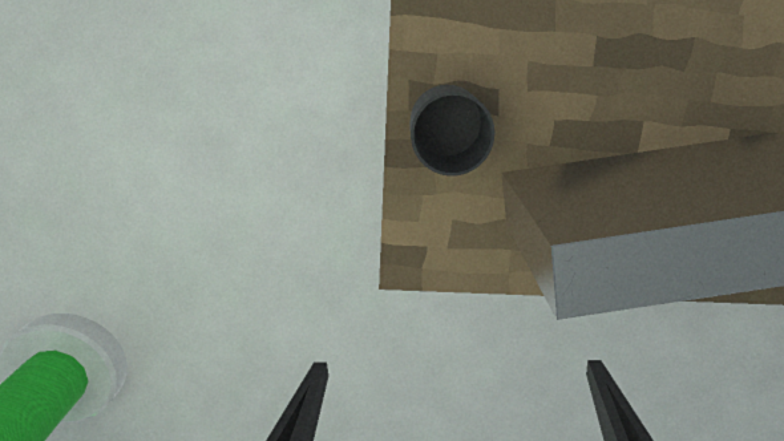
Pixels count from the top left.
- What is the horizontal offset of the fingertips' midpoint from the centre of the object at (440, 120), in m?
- about 0.022 m
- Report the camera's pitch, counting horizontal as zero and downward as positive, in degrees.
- about 72 deg
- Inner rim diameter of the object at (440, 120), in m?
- about 0.051 m
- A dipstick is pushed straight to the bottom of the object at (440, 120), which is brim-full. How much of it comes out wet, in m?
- about 0.052 m
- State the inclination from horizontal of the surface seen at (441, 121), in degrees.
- about 0 deg
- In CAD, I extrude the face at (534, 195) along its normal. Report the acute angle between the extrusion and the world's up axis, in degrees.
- about 90 deg
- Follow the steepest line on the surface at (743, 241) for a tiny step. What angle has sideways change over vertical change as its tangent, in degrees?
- about 90 deg
